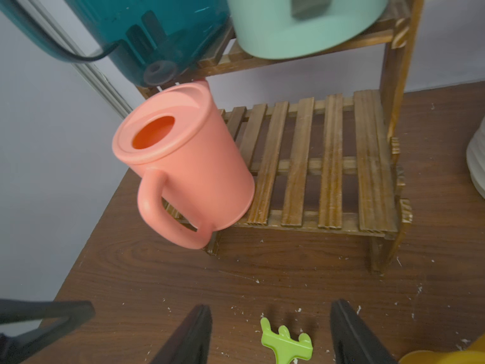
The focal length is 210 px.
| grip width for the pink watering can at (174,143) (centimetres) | 9.5 |
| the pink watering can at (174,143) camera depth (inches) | 6.5 |
